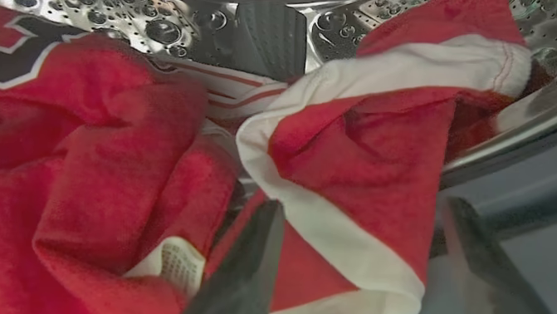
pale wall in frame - No.
clothes (x, y) - (17, 197)
